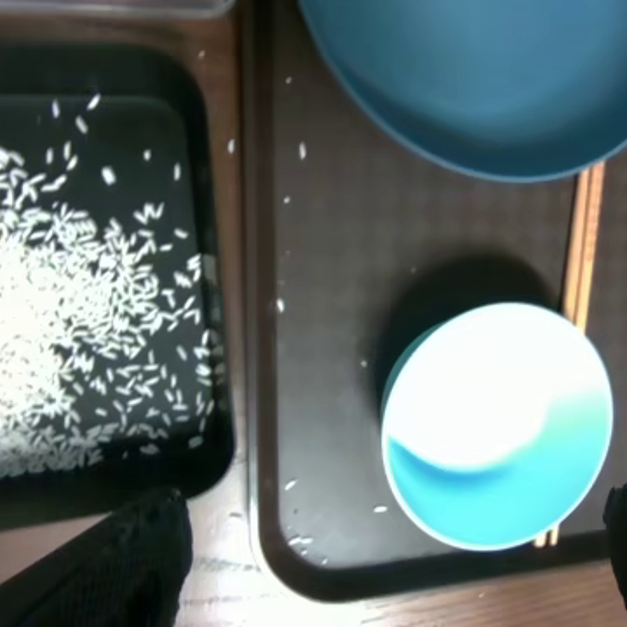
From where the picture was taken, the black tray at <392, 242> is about 29.2cm away.
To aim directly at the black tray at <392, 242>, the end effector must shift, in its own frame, down.
